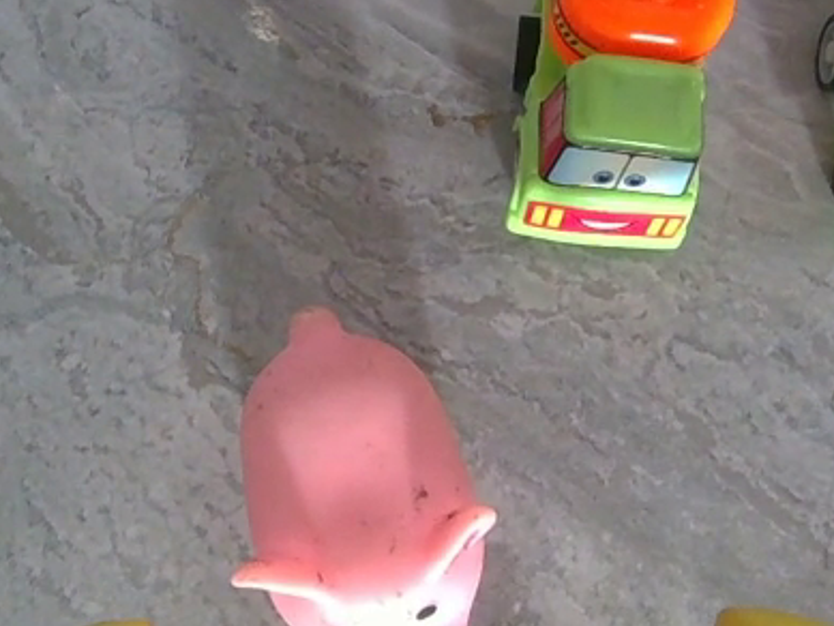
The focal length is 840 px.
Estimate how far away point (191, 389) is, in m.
0.14
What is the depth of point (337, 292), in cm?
14.1
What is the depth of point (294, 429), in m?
0.11
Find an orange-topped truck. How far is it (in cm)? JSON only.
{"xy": [627, 22], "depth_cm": 11.5}
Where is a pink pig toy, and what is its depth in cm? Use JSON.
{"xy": [369, 526], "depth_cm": 10.5}
